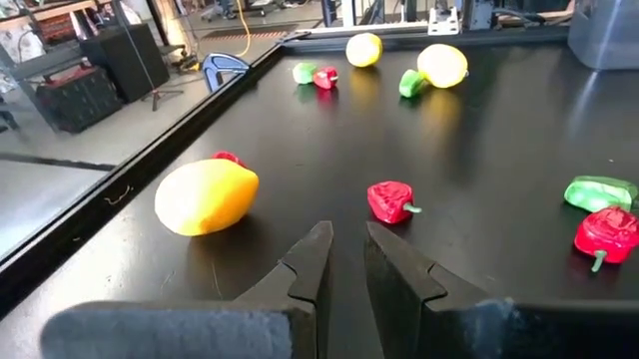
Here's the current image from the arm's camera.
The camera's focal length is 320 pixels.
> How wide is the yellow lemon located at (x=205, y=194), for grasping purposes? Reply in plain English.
Roughly 5.5 centimetres.
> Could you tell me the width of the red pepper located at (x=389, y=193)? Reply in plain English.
Best guess: 3.2 centimetres.
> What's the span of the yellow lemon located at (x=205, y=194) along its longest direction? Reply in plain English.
Estimated 8.0 centimetres.
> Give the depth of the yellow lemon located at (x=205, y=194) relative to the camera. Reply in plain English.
23.9 centimetres from the camera.
